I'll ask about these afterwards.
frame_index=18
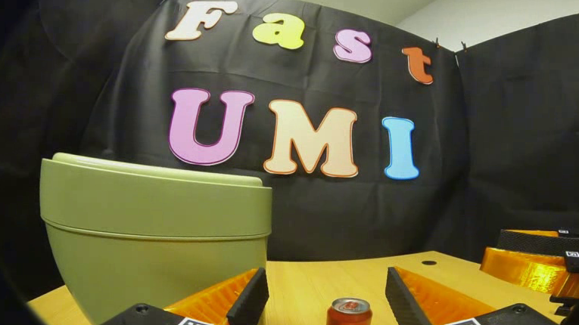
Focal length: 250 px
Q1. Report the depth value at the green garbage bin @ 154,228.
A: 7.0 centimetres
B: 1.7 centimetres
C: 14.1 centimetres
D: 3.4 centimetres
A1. C

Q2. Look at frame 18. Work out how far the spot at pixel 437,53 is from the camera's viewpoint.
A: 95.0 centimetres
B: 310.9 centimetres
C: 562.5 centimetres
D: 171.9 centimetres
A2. A

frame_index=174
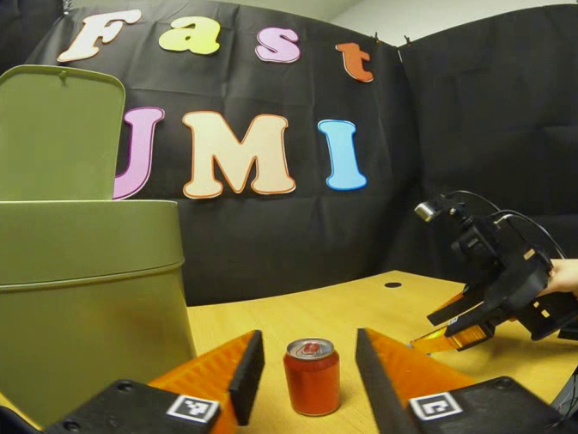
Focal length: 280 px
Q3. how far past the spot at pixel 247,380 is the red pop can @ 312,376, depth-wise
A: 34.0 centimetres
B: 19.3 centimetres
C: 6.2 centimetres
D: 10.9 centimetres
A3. D

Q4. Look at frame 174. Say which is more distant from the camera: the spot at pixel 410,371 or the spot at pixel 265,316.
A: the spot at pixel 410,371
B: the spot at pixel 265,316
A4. B

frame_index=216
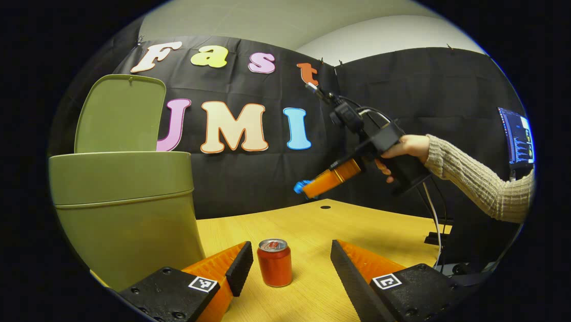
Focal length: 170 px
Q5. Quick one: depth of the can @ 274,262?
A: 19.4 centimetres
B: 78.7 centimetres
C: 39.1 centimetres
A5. A

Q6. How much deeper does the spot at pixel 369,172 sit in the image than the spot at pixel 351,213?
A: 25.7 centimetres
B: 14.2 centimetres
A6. A

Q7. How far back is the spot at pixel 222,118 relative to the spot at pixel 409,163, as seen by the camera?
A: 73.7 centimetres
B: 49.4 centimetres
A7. B

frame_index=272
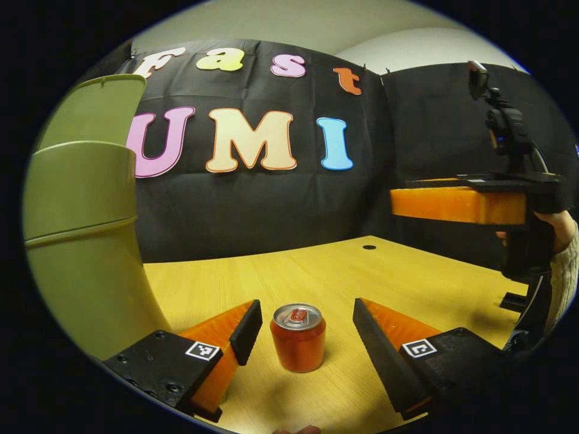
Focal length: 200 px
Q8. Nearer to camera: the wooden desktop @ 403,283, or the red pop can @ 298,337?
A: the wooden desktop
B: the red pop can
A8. B

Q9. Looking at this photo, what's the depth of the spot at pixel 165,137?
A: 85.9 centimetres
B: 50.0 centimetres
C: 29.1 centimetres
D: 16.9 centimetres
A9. B

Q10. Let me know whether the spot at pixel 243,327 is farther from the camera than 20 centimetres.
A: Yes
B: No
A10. B

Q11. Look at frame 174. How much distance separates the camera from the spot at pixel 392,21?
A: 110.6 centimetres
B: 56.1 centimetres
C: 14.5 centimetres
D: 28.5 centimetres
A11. A

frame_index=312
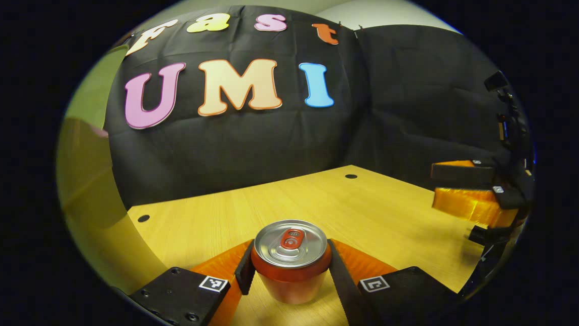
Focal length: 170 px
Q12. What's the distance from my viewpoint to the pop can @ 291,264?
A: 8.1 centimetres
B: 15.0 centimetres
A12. A

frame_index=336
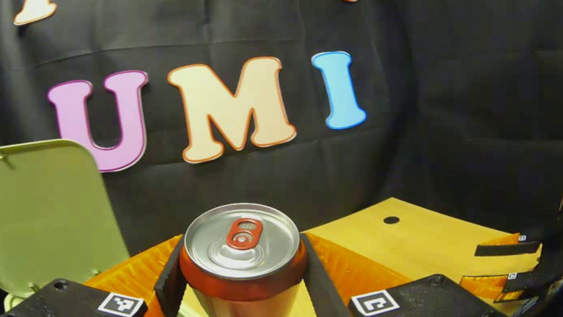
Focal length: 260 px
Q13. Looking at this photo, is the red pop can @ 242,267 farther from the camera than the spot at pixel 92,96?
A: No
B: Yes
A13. A

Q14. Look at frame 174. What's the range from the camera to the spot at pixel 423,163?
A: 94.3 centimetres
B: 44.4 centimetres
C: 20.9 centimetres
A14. A

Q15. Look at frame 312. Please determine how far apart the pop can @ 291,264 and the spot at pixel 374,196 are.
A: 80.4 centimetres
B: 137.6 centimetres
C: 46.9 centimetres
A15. C

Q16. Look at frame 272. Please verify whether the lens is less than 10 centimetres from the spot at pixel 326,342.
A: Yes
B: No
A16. B

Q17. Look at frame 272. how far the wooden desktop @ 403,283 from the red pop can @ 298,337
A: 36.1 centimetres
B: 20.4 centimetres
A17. A

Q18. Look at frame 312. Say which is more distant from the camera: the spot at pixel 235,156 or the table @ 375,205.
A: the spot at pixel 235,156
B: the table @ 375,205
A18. A

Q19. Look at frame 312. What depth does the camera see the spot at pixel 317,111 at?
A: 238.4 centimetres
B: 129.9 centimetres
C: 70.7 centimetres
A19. C

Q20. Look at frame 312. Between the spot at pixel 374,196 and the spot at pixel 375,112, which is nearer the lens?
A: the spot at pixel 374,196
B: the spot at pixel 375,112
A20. A

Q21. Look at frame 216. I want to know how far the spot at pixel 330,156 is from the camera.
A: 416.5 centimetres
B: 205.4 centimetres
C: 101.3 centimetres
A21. C

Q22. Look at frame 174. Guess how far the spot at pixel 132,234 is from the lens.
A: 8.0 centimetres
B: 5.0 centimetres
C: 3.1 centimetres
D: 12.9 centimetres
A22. D

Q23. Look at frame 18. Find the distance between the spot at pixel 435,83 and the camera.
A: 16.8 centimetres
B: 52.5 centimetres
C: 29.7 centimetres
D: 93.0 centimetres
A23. D

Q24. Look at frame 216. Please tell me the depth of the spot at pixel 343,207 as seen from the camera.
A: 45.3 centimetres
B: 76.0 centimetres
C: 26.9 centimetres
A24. B

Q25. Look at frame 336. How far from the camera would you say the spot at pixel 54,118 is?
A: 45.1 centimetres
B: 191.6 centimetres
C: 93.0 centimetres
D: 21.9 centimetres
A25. A

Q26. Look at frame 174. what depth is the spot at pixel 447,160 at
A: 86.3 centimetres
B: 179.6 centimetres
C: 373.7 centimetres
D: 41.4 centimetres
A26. A

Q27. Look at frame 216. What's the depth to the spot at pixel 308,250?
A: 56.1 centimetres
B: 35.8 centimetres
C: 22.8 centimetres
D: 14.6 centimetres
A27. B

